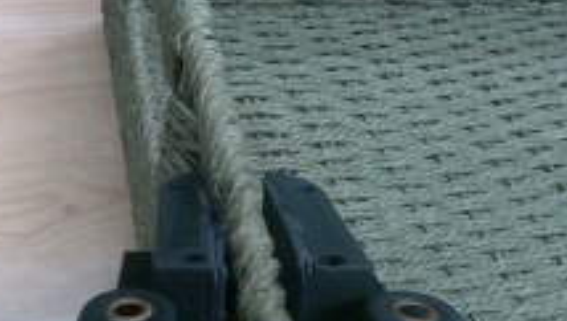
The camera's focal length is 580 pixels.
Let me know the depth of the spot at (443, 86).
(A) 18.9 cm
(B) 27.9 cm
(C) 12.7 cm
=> B
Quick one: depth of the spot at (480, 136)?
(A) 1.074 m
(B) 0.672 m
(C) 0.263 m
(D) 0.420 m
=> C
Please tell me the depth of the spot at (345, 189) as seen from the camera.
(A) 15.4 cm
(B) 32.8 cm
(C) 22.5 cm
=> C
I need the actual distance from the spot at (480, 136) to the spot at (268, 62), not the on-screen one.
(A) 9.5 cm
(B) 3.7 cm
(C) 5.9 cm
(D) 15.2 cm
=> A
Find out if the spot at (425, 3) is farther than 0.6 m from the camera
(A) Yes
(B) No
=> B
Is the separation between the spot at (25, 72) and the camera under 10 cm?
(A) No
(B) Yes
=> A
